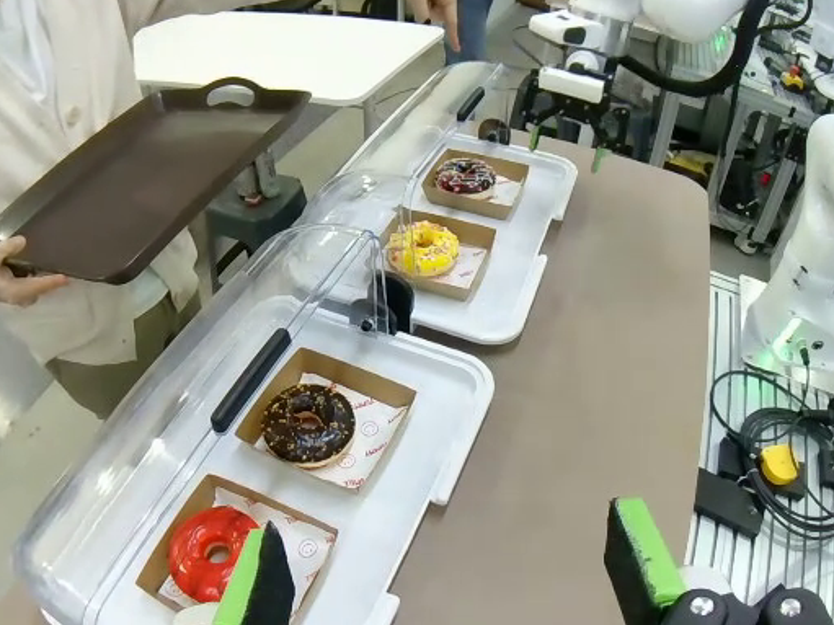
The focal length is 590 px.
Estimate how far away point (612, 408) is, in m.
0.632
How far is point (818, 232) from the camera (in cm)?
71.8
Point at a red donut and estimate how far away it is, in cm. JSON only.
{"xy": [211, 531], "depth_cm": 49.1}
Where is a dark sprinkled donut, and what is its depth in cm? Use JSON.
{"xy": [309, 421], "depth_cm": 58.0}
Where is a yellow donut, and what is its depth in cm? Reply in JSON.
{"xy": [421, 250], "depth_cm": 75.0}
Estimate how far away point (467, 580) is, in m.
0.506
